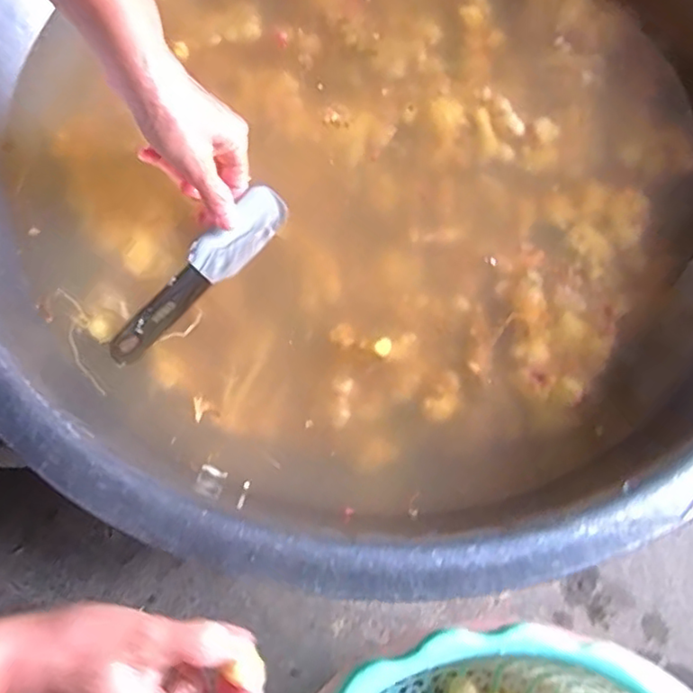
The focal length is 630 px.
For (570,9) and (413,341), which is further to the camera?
(570,9)

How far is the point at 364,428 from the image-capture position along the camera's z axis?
46.8 centimetres

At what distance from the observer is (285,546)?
341 millimetres

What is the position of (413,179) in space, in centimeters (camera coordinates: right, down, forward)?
(5.4, -13.5, 51.1)

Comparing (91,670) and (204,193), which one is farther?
(204,193)

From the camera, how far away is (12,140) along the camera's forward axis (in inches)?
19.29

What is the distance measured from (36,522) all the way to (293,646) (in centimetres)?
23.2

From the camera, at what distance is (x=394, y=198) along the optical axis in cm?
51.2

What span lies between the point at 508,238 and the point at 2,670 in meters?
0.422

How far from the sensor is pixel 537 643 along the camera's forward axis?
0.377 meters

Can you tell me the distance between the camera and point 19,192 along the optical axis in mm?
481

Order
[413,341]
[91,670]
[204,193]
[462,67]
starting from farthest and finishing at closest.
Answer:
[462,67] → [413,341] → [204,193] → [91,670]

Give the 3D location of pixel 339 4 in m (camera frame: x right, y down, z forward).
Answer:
(-0.006, -0.290, 0.532)

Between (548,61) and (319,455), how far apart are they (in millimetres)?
369

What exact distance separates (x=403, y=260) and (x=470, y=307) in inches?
2.57

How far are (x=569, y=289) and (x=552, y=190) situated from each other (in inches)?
3.13

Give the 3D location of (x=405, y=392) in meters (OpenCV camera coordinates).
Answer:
(0.043, 0.034, 0.463)

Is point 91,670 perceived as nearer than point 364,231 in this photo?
Yes

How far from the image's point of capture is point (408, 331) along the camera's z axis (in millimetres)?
484

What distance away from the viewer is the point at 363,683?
1.205ft

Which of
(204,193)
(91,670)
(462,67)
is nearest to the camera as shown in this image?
(91,670)

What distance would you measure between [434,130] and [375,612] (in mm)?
388

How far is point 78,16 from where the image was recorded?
1.180ft
